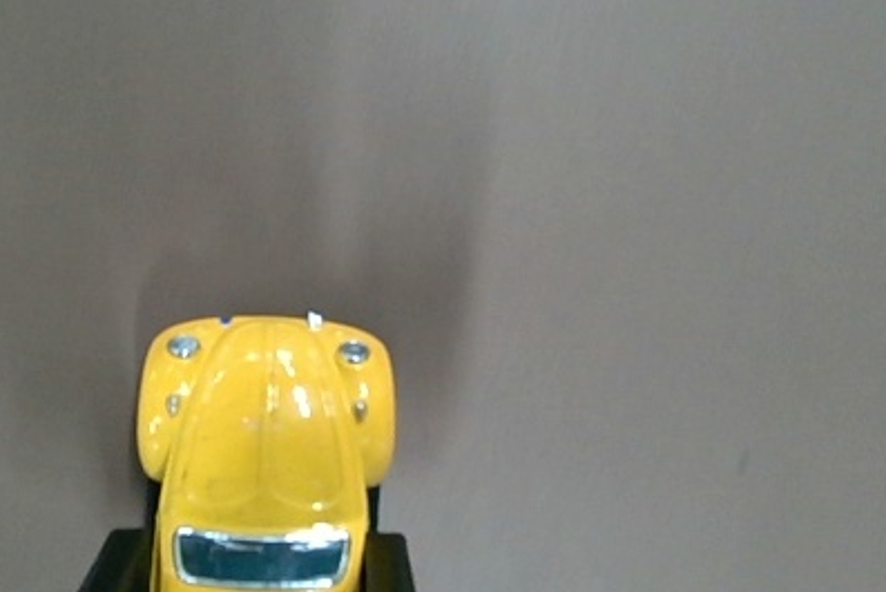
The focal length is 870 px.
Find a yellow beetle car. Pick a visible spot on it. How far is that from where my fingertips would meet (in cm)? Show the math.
Where the fingertips would meet: at (261, 581), depth ≈ 16.4 cm
Yellow beetle car: at (264, 409), depth ≈ 14.4 cm
Ahead = object depth - fingertip depth = 14.4 - 16.4 = -2.0 cm
Right of the fingertips ≈ 0.2 cm
Down from the fingertips ≈ -3.6 cm
Total distance = sqrt(ahead^2 + right^2 + down^2) = sqrt((-2.0)^2 + 0.2^2 + (-3.6)^2) = 4.1 cm
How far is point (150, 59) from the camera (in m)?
0.168
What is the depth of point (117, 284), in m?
0.171
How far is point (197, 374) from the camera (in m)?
0.151
